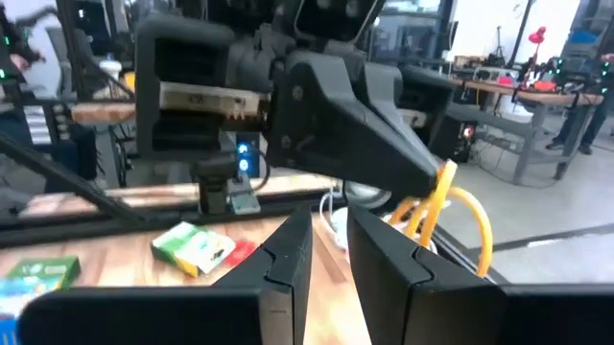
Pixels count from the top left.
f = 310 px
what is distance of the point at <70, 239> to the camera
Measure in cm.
52.2
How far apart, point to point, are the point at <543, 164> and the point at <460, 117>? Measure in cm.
104.4
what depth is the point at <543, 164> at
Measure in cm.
328.4
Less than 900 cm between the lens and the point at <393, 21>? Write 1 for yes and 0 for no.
1
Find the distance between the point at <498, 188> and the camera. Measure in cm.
288.9
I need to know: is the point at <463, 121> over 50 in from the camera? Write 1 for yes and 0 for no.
1
